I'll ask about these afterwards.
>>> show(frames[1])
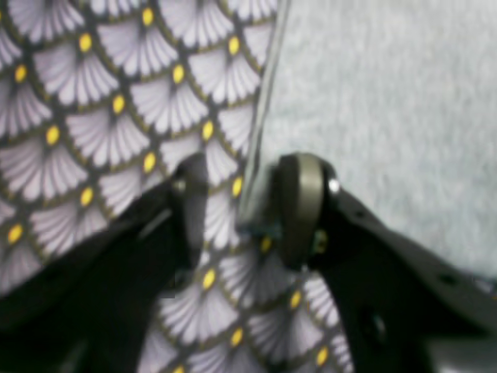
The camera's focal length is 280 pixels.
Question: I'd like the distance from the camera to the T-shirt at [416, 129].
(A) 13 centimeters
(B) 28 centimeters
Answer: A

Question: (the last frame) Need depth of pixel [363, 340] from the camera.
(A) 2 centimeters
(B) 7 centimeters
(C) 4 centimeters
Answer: B

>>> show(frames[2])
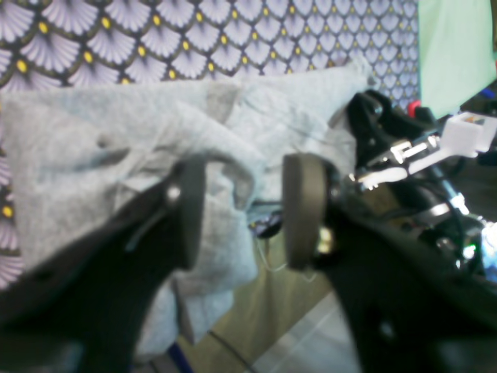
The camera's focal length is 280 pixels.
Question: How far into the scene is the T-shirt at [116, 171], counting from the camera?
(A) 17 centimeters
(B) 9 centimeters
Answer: A

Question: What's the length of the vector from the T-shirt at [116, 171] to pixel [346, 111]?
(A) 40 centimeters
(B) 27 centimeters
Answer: B

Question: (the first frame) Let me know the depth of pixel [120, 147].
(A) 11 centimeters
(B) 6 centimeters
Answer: A

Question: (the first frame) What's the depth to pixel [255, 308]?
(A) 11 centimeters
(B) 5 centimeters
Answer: A

